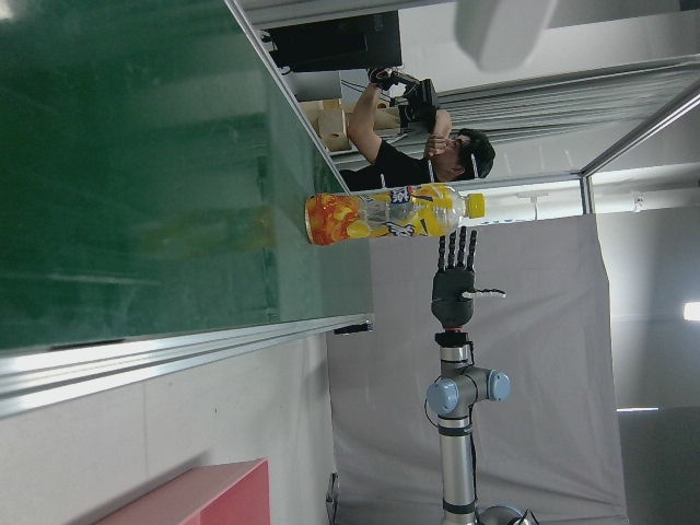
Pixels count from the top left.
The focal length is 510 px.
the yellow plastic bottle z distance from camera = 634 mm
